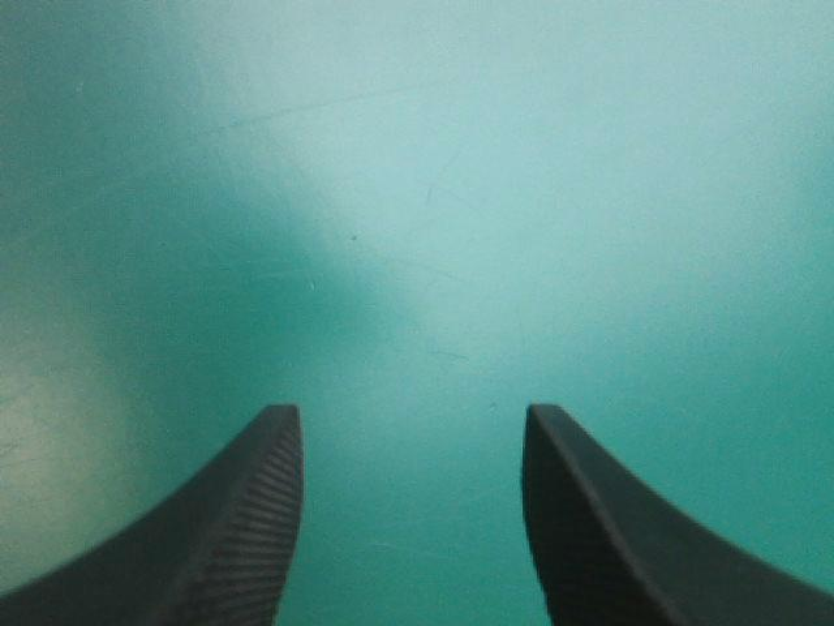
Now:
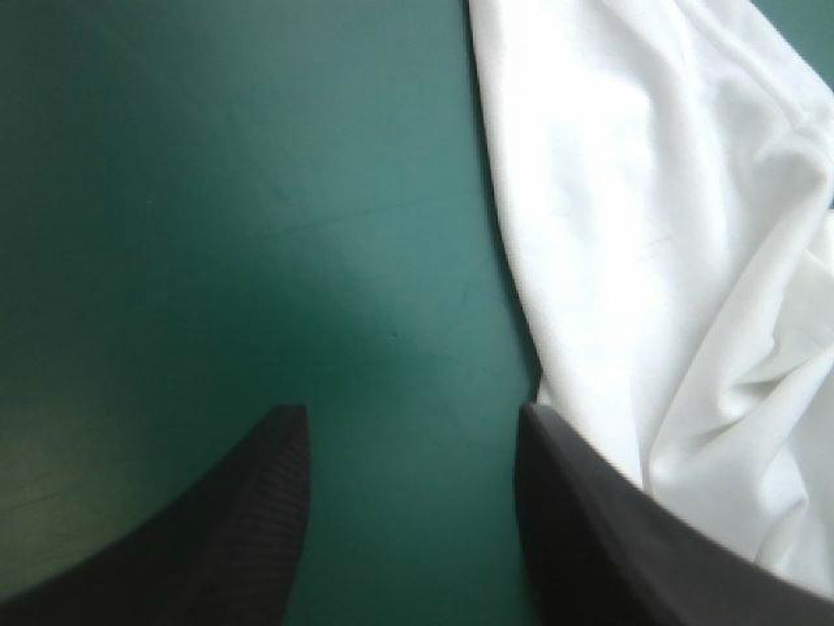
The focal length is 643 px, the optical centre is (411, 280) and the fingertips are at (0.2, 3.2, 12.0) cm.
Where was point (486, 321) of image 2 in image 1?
[453, 226]
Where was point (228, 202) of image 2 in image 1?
[166, 89]
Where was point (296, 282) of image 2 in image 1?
[247, 180]
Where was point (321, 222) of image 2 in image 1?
[272, 114]
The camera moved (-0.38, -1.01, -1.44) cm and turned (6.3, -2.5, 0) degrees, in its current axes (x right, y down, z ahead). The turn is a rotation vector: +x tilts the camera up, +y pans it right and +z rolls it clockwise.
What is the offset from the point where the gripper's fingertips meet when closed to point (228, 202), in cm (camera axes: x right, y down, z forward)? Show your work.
Match in image 1: (166, 89)
Lens distortion: small
With the camera's turn undone = (166, 89) rotated by (-6.3, 2.5, 0) degrees = (203, 166)
Shift in y = 166 - 202 = -36 px
Pixels from centre = 166 - 280 = -114 px
Depth = (focal length * move down - pixels from centre * move ahead) / shift = (643 * (-1.01) - (-114) * (-1.44)) / (-36) = (-649.43 - 164.16) / (-36) = -813.59 / (-36) = 22.6 cm
Right of the camera = (x - centre x) * depth / focal length = (228 - 411) * 22.6 / 643 = -6.4 cm
Down from the camera = (y - centre y) * depth / focal length = (202 - 280) * 22.6 / 643 = -2.7 cm
Offset = (right, down, depth) - fingertips = (-6.4, -2.7, 22.6) - (0.2, 3.2, 12.0) = (-6.6, -5.9, 10.6) cm
Between the fingers? no
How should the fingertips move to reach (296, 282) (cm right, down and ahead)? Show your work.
Match in image 1: (247, 180)
Lens distortion: small
With the camera's turn undone = (247, 180) rotated by (-6.3, 2.5, 0) degrees = (278, 252)
Shift in y = 252 - 282 = -30 px
Pixels from centre = 252 - 280 = -28 px
Depth = (focal length * move down - pixels from centre * move ahead) / shift = (643 * (-1.01) - (-28) * (-1.44)) / (-30) = (-649.43 - 40.32) / (-30) = -689.75 / (-30) = 23.0 cm
Right of the camera = (x - centre x) * depth / focal length = (296 - 411) * 23.0 / 643 = -4.1 cm
Down from the camera = (y - centre y) * depth / focal length = (282 - 280) * 23.0 / 643 = 0.1 cm
Offset = (right, down, depth) - fingertips = (-4.1, 0.1, 23.0) - (0.2, 3.2, 12.0) = (-4.3, -3.1, 11.0) cm
Between the fingers? no
